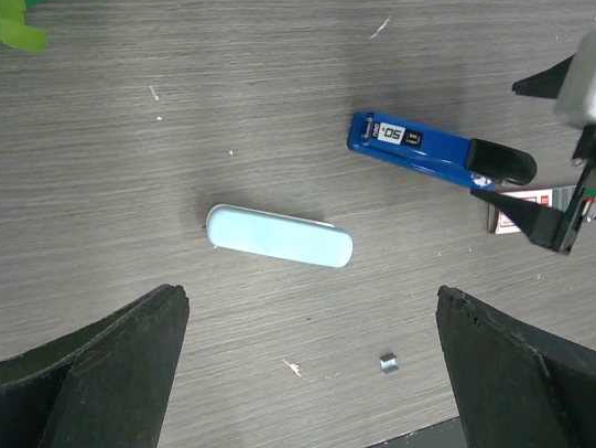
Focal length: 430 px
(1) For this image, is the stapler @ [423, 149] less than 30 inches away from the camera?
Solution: Yes
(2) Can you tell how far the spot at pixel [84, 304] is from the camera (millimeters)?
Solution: 318 millimeters
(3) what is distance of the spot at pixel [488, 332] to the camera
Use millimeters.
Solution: 102 millimeters
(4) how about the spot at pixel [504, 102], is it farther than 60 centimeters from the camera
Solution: No
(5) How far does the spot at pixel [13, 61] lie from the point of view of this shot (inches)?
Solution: 11.4 inches
